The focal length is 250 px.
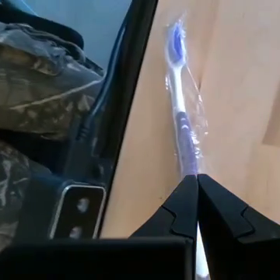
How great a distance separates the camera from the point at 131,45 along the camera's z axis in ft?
0.679

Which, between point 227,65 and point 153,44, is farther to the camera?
point 153,44

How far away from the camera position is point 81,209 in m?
0.157

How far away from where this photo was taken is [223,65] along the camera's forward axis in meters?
0.178

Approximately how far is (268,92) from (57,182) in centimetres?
14.6

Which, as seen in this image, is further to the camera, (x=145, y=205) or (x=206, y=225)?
(x=145, y=205)

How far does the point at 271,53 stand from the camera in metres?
0.167

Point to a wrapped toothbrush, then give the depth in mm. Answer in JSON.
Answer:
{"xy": [181, 109], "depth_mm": 177}

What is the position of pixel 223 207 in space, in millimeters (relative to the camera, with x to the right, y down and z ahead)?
(24, 19, 70)

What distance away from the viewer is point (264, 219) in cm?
6.2

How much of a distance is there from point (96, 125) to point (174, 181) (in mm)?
70

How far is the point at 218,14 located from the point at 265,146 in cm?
10.8

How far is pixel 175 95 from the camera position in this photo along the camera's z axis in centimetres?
18.2

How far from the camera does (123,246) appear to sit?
0.115 feet

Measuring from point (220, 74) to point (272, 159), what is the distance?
2.78 inches

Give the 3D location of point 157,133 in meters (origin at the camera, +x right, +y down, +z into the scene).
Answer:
(0.014, -0.005, 0.186)

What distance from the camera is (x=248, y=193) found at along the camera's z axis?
15.6cm

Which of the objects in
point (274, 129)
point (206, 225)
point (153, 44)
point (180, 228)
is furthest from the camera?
point (153, 44)
